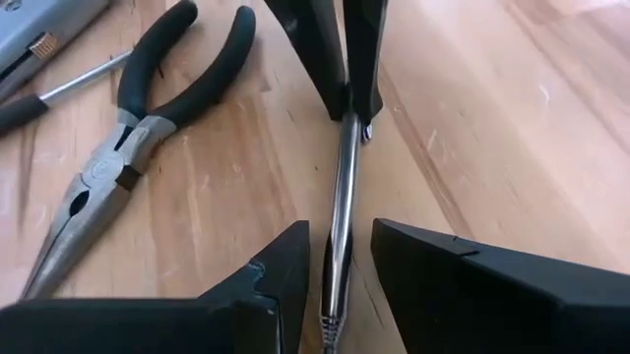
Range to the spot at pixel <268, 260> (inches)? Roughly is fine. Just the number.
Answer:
3
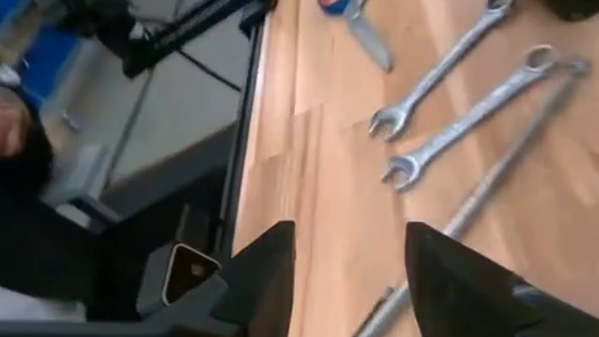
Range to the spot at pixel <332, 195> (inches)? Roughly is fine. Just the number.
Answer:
12
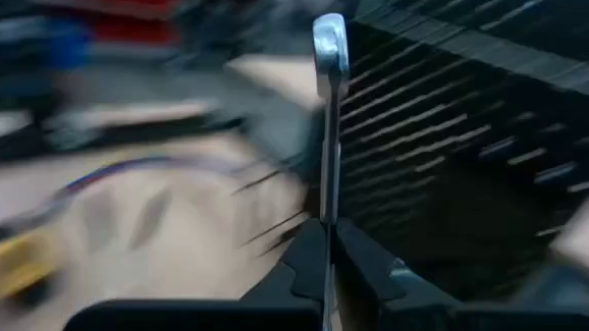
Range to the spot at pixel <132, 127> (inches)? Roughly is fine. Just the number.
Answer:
28
